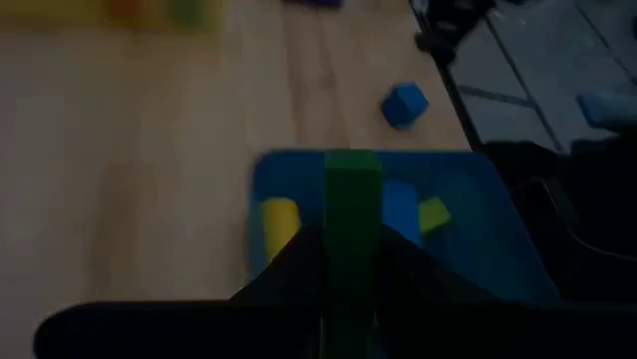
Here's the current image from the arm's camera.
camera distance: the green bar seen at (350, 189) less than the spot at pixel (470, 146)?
Yes.
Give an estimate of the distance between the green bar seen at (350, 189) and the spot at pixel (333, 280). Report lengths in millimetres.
24 millimetres.
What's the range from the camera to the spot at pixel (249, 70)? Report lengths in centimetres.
29.6 centimetres.
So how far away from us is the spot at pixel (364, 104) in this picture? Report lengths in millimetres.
325 millimetres.
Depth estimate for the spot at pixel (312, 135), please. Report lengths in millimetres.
284 millimetres.
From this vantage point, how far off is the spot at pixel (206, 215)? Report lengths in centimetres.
22.1 centimetres.
